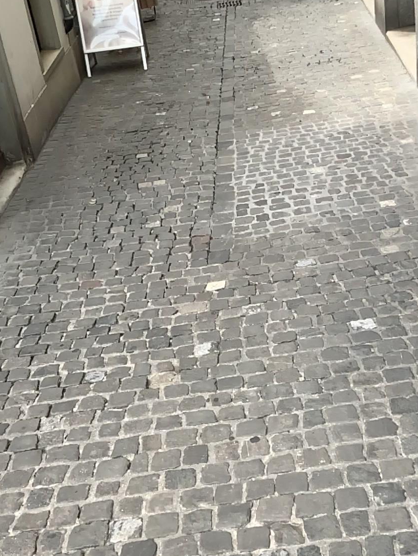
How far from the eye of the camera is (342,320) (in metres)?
3.24

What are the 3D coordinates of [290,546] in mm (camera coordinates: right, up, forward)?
(216, -718, 2128)

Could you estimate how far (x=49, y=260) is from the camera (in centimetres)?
433

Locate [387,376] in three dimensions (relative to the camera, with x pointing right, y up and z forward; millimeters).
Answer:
(635, -353, 2811)

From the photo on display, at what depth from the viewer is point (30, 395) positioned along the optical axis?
3079 millimetres

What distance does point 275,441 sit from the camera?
8.43 ft

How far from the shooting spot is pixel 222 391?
2.89 metres

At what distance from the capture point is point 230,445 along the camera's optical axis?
2591 millimetres

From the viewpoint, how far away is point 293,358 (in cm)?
303

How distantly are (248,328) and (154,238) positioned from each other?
50.3 inches

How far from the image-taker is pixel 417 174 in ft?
15.4

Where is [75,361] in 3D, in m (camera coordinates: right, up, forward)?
(-0.54, -0.34, 3.27)

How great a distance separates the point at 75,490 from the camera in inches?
98.6
